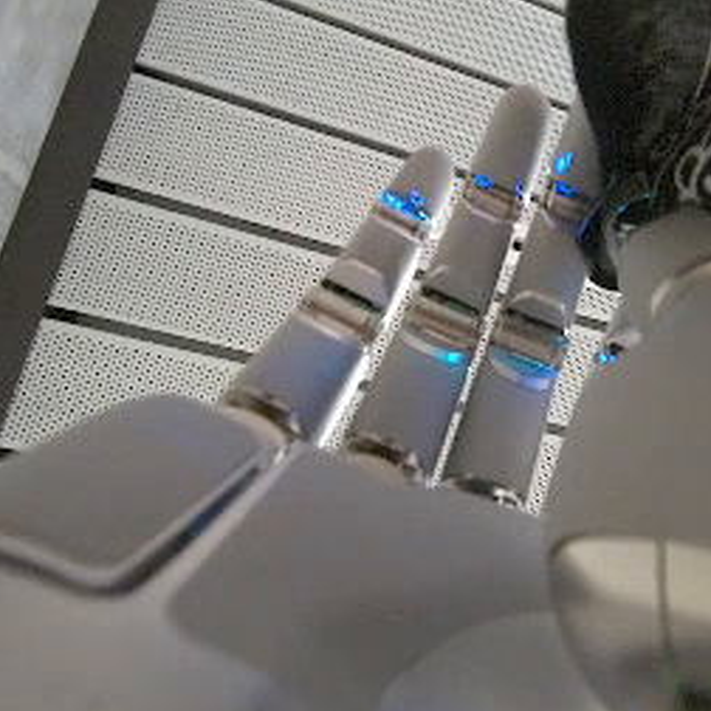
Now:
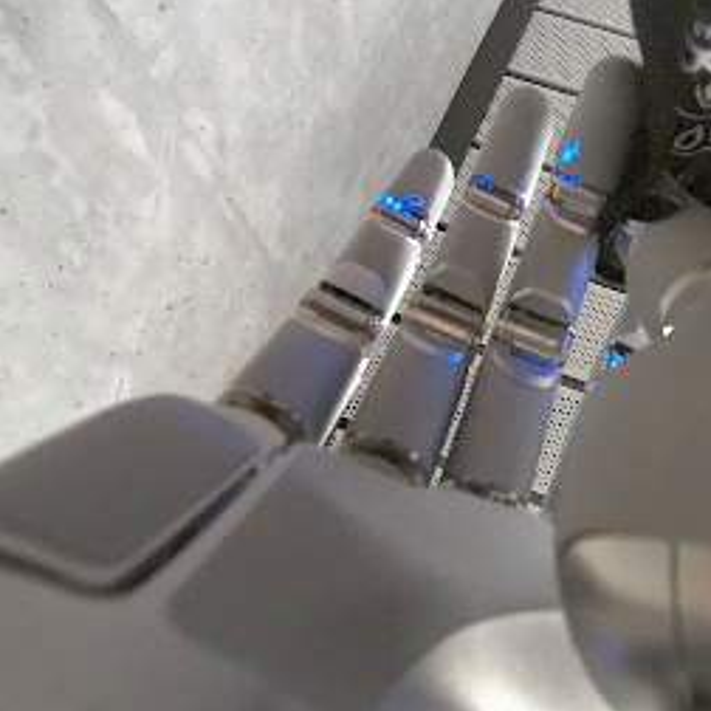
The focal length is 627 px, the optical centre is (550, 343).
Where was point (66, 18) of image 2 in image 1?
out of view
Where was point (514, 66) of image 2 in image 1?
out of view
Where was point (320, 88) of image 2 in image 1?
out of view
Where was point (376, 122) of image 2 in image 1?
out of view
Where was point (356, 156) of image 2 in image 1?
out of view
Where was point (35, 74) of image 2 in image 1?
out of view
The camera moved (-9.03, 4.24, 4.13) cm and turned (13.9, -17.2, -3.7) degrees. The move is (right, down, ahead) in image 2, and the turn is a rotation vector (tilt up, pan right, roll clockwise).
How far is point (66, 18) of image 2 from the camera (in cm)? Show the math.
Match in image 1: out of view, so can't triangulate
Depth: about 50.3 cm
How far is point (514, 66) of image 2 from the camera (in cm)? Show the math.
Match in image 1: out of view, so can't triangulate
Depth: about 139.8 cm
